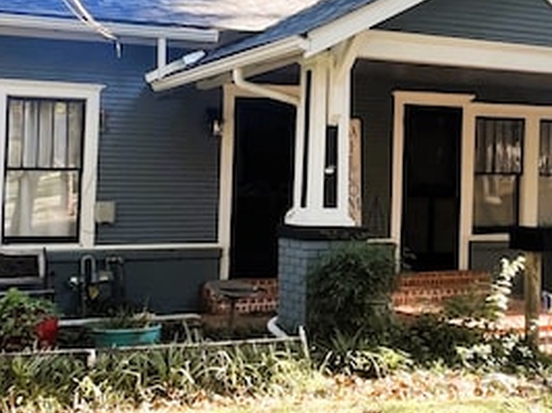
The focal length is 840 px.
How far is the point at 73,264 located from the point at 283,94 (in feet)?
9.93

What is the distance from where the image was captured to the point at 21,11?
27.6ft

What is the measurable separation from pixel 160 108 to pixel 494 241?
15.7 ft

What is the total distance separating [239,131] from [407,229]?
2.62 metres

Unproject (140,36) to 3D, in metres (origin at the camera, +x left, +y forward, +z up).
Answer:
(1.48, 9.06, 1.86)

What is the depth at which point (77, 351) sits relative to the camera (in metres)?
6.52

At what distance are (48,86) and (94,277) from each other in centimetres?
210

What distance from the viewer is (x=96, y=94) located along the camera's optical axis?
9153mm

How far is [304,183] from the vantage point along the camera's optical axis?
7.64 metres

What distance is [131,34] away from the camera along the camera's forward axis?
8.98 m

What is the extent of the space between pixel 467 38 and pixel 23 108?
4.70 metres

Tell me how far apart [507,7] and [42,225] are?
17.5 feet

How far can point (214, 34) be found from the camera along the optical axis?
919 cm

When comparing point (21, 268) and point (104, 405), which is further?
point (21, 268)

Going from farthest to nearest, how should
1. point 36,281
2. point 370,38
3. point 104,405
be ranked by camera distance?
point 36,281 → point 370,38 → point 104,405

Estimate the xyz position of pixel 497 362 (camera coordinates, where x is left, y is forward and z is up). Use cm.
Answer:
(-196, 745, -137)

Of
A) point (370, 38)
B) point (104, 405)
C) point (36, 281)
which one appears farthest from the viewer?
point (36, 281)

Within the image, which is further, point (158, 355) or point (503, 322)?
point (503, 322)

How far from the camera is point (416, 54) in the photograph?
759 centimetres

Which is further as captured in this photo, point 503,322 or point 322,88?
point 503,322

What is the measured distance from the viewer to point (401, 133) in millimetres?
10525

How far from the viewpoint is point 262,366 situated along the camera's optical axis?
6.74m

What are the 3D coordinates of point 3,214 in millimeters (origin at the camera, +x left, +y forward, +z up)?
(2891, 8912, -80)
